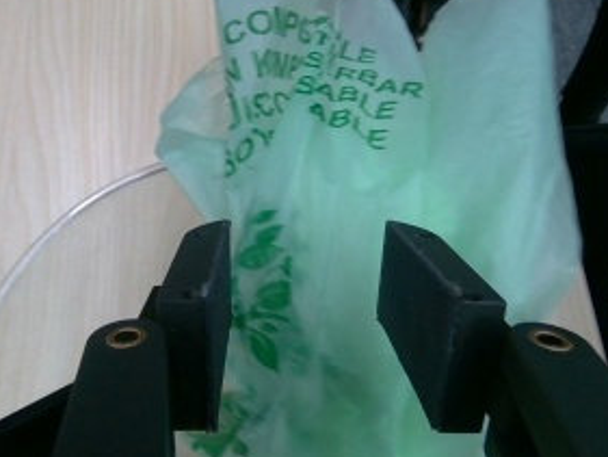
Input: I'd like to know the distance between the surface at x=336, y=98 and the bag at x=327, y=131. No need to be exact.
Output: They're about 1cm apart.
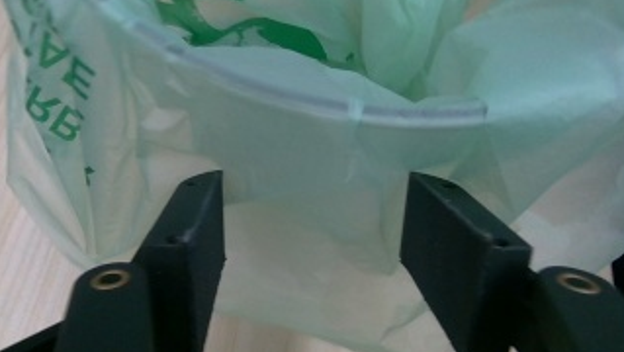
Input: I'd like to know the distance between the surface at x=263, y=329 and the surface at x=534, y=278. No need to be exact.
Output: They're about 16cm apart.
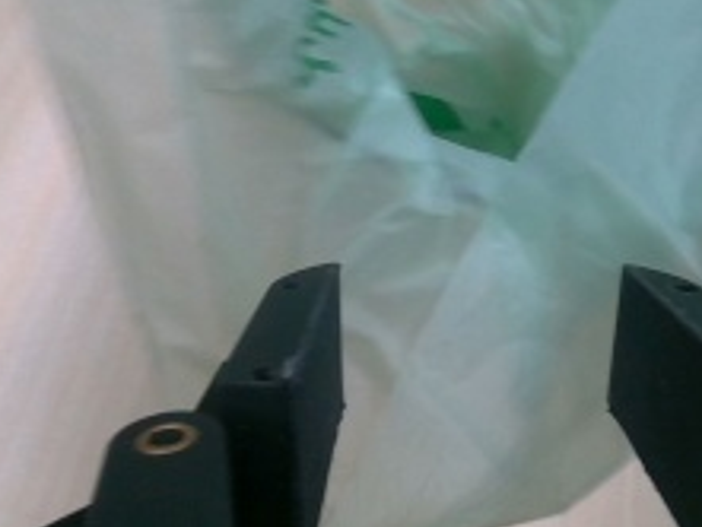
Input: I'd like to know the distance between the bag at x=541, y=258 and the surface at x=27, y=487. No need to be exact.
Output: They're about 20cm apart.
